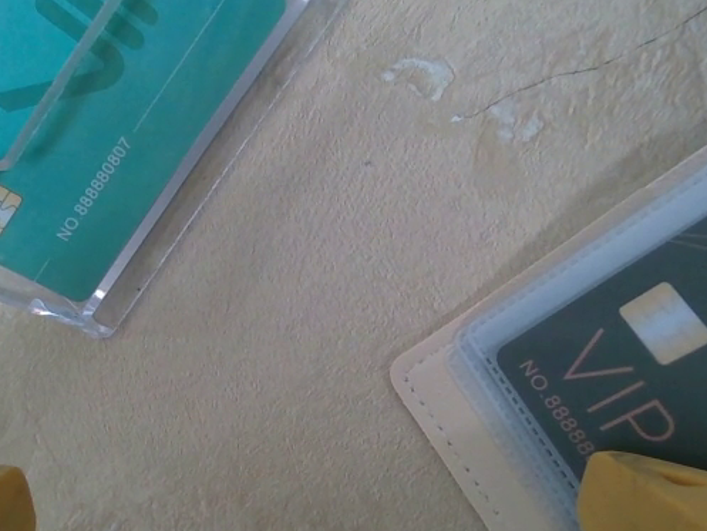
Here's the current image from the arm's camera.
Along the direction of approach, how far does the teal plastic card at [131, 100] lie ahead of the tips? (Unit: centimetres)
About 5.6 centimetres along the axis.
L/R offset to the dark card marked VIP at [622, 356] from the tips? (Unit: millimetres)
It's 57 millimetres to the right.
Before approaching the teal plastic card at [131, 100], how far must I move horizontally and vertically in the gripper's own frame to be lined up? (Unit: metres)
You'd move 0.037 metres to the left and 0.054 metres up.
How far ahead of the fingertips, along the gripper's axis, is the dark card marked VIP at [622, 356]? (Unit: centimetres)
1.2 centimetres.
